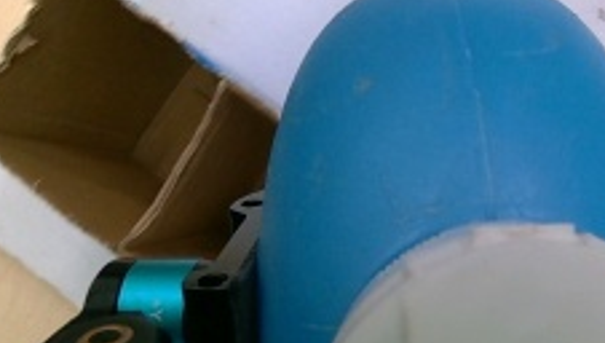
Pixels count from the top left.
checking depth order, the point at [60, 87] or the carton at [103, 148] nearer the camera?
The point at [60, 87] is in front.
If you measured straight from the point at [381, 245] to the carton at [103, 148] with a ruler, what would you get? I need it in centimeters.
I get 38.0 cm.
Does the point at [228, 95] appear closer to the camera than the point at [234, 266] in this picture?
no
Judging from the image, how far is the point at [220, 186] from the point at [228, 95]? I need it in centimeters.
I'd say 7.0 cm.
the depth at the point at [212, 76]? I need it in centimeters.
45.9 cm, roughly.
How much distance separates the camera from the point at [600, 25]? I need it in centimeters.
The point at [600, 25] sits about 39.7 cm away.
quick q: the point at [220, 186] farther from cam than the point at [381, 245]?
yes
